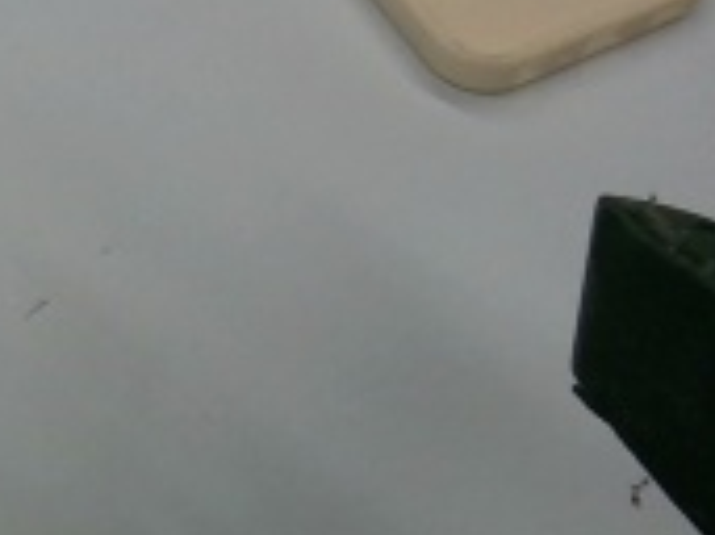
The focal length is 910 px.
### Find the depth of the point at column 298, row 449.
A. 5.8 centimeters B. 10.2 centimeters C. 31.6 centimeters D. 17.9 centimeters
D

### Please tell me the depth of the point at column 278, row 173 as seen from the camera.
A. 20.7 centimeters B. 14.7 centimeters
A

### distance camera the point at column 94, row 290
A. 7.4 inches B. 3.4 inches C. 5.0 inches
A

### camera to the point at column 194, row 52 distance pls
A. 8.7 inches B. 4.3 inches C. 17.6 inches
A

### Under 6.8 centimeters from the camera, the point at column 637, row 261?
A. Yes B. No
B

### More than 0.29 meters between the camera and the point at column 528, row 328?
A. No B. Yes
A

